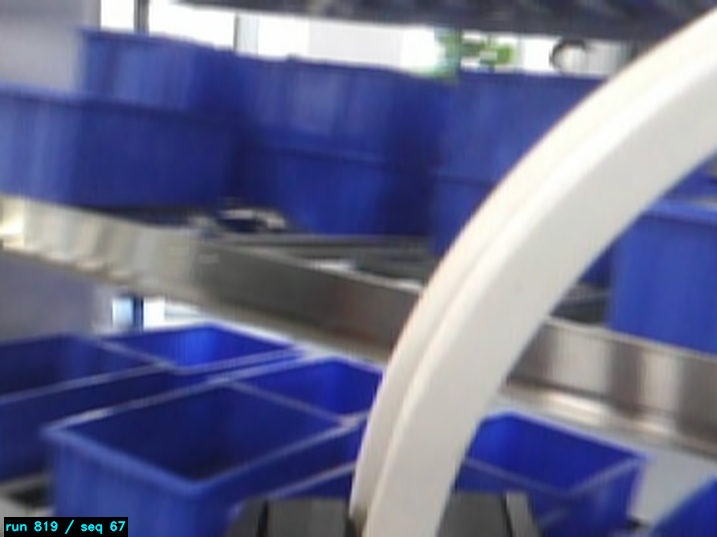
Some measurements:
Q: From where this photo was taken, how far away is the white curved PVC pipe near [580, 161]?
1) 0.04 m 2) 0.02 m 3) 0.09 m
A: 3
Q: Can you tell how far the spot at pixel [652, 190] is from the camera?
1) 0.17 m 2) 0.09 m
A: 2
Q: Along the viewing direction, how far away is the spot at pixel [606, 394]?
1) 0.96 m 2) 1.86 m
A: 1
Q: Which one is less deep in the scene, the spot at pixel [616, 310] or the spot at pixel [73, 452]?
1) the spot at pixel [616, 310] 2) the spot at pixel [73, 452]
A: 1
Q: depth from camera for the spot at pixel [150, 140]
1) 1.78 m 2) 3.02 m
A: 1
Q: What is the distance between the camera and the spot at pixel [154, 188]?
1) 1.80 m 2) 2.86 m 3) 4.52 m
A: 1
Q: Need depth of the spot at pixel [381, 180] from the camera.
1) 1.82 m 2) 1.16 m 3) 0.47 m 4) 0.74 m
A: 1
